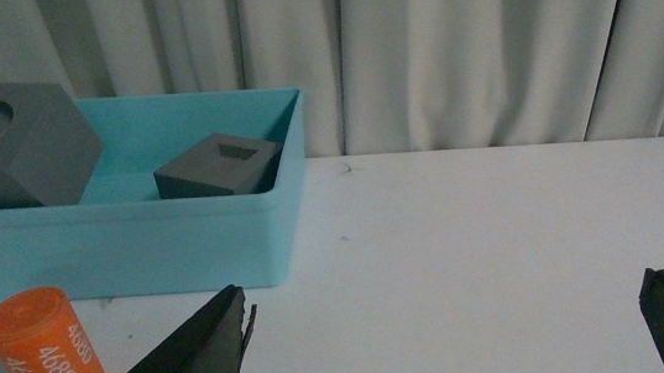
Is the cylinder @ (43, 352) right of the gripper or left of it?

For alignment with the cylinder @ (43, 352), the direction of travel is left.

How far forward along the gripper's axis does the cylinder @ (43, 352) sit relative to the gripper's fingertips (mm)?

Along where the gripper points, the separation between its tips and the cylinder @ (43, 352) is 135 millimeters.

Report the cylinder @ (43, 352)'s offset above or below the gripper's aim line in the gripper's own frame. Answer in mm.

The up/down move of the end effector in its own frame that lines it up with the cylinder @ (43, 352) is 179 millimeters down.

